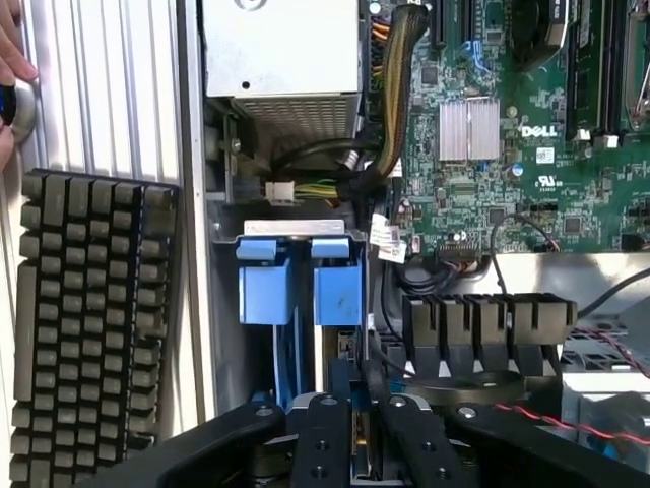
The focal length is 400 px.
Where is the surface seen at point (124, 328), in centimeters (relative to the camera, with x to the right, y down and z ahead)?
(-16.1, 6.5, 32.0)

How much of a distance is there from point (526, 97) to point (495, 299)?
0.160 m

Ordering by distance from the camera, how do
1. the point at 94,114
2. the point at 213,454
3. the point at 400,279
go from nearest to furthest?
the point at 213,454
the point at 400,279
the point at 94,114

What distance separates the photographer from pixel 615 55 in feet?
0.917

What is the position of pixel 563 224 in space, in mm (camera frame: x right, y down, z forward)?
(185, -19, 307)

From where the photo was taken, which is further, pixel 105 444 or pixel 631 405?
pixel 105 444

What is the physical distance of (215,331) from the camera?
176mm

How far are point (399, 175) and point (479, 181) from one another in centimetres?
8.7

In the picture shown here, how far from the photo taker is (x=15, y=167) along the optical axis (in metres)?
0.343

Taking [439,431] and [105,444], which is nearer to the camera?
[439,431]

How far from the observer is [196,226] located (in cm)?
16.5

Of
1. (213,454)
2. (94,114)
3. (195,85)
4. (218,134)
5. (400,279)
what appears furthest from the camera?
(94,114)

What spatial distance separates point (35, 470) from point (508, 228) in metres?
0.439

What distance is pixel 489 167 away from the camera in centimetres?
30.5

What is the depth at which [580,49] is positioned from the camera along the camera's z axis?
28.4cm

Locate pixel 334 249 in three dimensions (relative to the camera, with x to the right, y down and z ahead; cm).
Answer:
(0.4, 0.0, 17.3)

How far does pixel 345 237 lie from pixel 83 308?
0.254 meters

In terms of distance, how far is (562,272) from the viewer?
1.051ft

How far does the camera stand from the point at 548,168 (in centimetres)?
30.3

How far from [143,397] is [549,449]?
1.034 feet

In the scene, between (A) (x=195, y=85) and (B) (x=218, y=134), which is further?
(B) (x=218, y=134)

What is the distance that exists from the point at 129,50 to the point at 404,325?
0.314 m

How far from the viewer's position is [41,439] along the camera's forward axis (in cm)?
33.1
